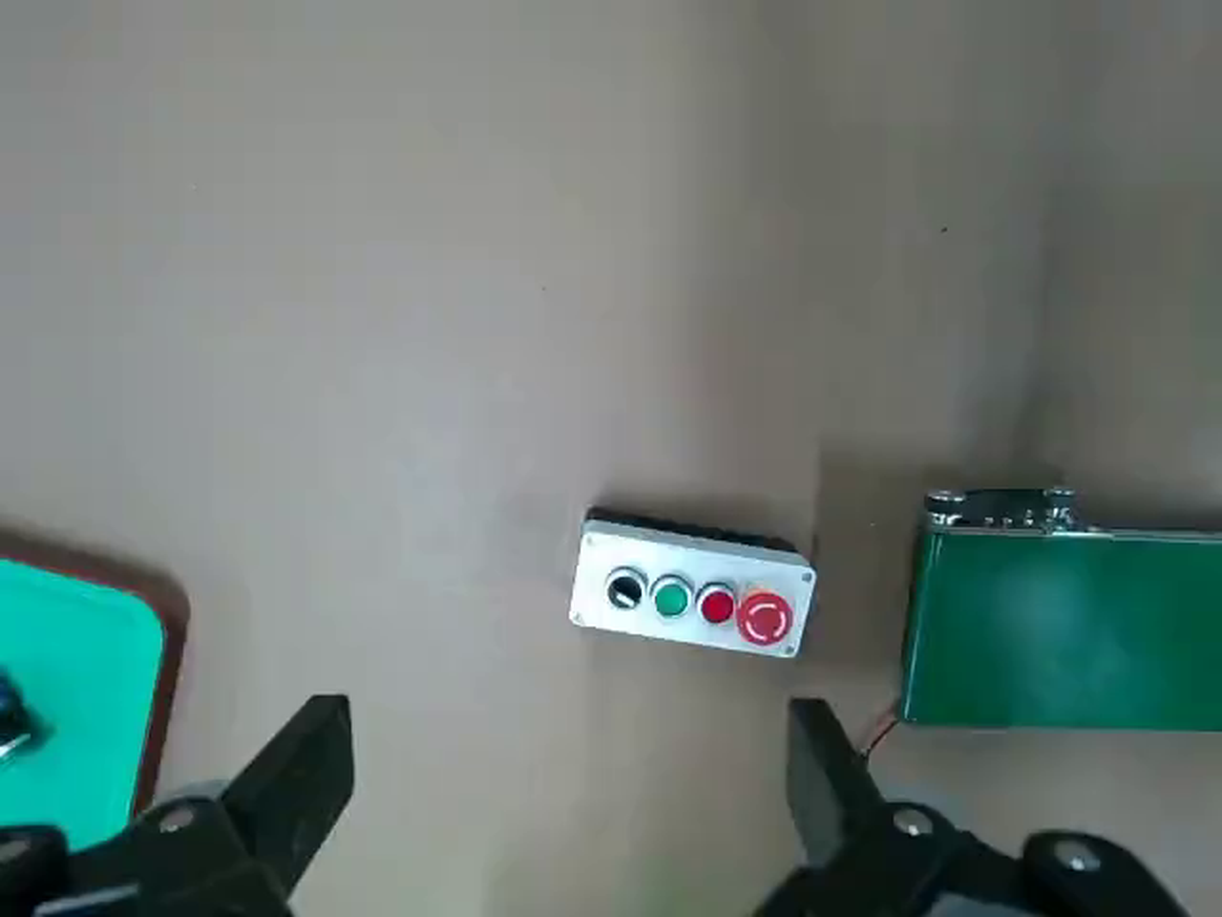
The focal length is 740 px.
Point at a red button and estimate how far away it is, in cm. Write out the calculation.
Position in the image: (766, 616)
Edges: (737, 618), (791, 618)
Span in pixels = 791 - 737 = 54 px
Physical span: about 3.7 cm
Depth = focal length * physical span / span in pixels = 740 * 3.7 / 54 = 50.7 cm
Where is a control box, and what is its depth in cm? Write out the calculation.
Position in the image: (663, 581)
Edges: (578, 565), (810, 604)
Span in pixels = sqrt((810 - 578)^2 + (604 - 565)^2) = 235 px
Physical span: about 17.0 cm
Depth = focal length * physical span / span in pixels = 740 * 17.0 / 235 = 53.5 cm
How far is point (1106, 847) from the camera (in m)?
0.088
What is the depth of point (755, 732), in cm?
63.0
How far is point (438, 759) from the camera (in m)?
0.630
